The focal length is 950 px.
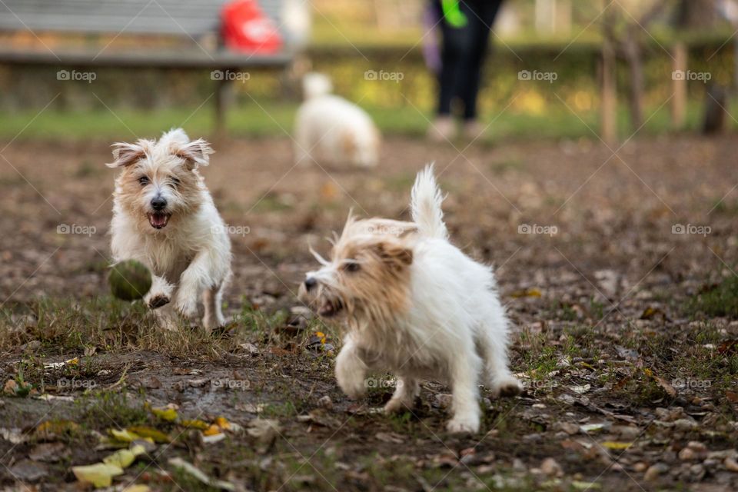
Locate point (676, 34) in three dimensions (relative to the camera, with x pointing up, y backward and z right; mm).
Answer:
(5735, -25781, 8316)

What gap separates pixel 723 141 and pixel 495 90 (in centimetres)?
781

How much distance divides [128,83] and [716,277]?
720 inches

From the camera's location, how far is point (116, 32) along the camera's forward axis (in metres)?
14.4

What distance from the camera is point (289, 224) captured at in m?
9.48

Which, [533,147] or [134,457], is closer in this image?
[134,457]

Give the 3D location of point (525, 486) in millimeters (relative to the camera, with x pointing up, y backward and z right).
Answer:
(-860, -3408, 560)

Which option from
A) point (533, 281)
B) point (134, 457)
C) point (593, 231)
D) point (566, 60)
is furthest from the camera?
point (566, 60)

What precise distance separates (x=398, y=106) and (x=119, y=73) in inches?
264

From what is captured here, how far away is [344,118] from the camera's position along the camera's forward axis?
13695 millimetres

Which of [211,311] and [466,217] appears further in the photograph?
[466,217]

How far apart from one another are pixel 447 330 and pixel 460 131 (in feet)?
40.2

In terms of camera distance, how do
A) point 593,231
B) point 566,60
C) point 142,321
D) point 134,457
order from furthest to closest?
point 566,60 > point 593,231 > point 142,321 > point 134,457

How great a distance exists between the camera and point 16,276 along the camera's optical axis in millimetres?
7215

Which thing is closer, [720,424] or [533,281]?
[720,424]

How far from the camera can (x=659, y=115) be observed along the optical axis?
1983 centimetres

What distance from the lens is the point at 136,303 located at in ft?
17.7

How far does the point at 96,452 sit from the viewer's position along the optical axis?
12.0ft

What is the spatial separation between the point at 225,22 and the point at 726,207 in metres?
8.15

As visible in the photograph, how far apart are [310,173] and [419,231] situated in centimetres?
885

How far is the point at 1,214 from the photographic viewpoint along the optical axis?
979 centimetres

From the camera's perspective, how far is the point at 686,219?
8844 mm

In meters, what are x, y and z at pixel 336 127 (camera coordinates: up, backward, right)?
(1.70, -13.60, -0.47)
